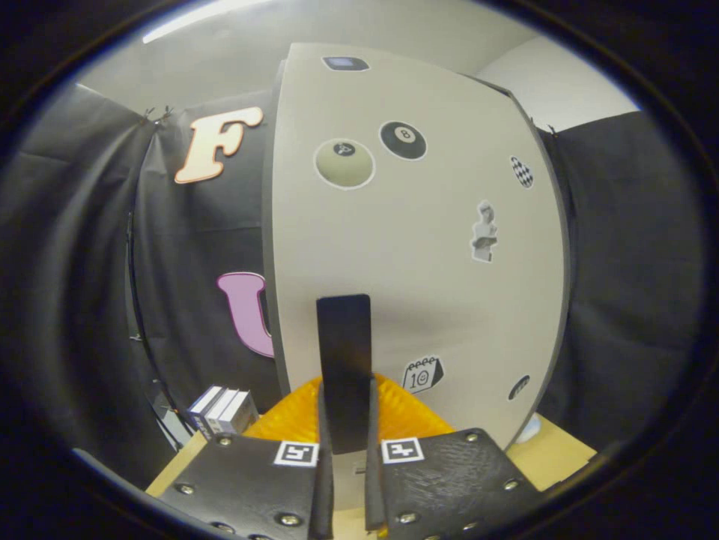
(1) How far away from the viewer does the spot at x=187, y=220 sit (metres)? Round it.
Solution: about 0.58 metres
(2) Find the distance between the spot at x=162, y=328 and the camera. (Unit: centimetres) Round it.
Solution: about 55 centimetres
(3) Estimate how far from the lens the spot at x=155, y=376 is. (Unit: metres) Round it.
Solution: about 0.51 metres
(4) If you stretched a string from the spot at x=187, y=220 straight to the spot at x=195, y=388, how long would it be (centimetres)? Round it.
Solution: about 60 centimetres
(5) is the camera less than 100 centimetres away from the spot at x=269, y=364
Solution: yes
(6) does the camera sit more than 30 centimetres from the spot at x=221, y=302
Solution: yes
